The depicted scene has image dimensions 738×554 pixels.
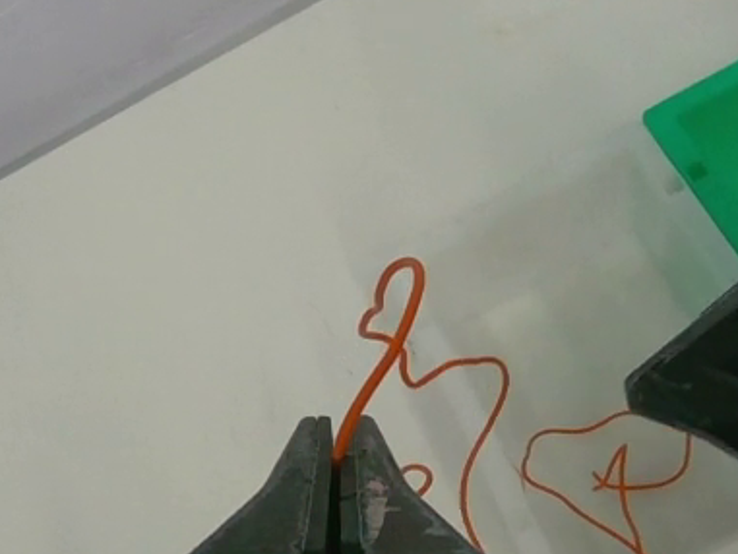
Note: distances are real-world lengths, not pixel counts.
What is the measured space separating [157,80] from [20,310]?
0.178m

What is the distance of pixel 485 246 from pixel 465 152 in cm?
5.8

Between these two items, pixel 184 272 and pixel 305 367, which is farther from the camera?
pixel 184 272

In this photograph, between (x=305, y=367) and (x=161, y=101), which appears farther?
(x=161, y=101)

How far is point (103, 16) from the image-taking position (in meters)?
0.524

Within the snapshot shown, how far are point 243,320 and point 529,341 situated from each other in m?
0.159

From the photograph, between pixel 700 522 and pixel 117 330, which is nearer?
pixel 700 522

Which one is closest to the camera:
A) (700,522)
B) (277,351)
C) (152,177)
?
(700,522)

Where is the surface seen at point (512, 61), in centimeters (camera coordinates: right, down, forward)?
(7.8, -11.8, 46.9)

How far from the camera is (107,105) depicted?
574 mm

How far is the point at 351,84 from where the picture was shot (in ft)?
1.640

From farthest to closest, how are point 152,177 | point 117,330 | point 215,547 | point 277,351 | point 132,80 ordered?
1. point 132,80
2. point 152,177
3. point 117,330
4. point 277,351
5. point 215,547

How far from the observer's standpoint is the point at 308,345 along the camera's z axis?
1.452 ft

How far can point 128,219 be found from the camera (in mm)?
517

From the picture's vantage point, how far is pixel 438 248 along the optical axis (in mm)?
439

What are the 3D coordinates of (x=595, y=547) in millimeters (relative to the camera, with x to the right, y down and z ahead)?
(98, 118, 358)

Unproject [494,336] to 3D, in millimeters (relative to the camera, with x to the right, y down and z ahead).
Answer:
(61, 29, 410)

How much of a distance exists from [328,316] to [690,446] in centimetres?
18.9

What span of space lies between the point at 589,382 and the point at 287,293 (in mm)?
169

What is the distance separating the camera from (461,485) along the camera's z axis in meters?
0.387

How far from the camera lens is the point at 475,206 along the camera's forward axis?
44.2 cm

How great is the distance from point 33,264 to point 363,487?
477 millimetres

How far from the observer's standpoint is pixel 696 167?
0.328 meters
